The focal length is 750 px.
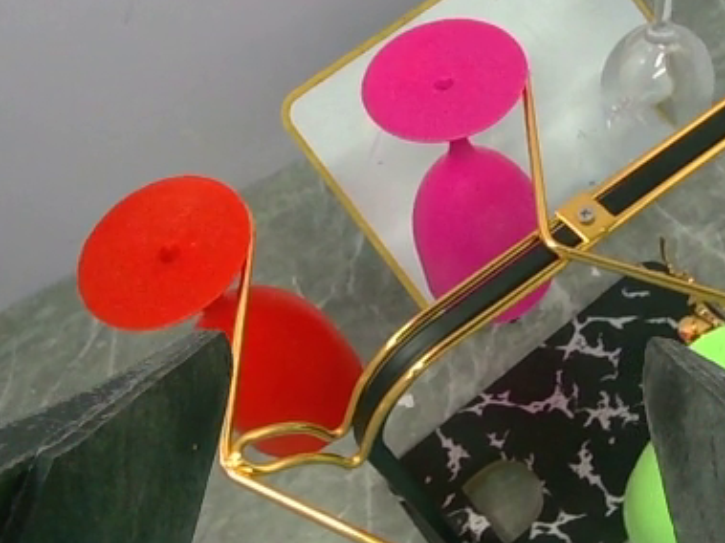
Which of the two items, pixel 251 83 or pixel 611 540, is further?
pixel 251 83

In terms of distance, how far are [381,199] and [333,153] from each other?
49 mm

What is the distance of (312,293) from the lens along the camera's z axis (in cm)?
64.6

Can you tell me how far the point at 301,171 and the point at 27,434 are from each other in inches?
24.75

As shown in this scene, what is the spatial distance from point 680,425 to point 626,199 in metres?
0.184

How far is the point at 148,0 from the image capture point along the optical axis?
54.7cm

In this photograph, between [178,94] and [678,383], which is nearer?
[678,383]

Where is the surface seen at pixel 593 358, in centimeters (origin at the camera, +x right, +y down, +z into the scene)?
(16.7, 6.3, 52.8)

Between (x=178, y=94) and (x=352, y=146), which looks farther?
(x=178, y=94)

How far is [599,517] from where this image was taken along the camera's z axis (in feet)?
1.564

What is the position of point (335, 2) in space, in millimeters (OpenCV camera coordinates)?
(-21, -217, 606)

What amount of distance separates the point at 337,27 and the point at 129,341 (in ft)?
1.061

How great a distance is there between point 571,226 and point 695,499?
185 millimetres

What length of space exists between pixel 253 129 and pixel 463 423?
1.060ft

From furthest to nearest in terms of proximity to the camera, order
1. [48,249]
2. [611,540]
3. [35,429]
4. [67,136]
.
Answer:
[48,249] > [67,136] > [611,540] > [35,429]

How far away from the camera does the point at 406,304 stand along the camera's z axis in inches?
24.22

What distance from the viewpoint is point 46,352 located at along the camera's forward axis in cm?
69.4

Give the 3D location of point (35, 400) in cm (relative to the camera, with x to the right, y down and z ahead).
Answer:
(-27.8, 11.0, 67.2)

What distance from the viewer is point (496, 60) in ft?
1.086

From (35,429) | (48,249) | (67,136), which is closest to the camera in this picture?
(35,429)

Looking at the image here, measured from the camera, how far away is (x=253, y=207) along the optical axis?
711mm

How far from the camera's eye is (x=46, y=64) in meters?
0.559

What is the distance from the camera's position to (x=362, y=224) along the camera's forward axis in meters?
0.561
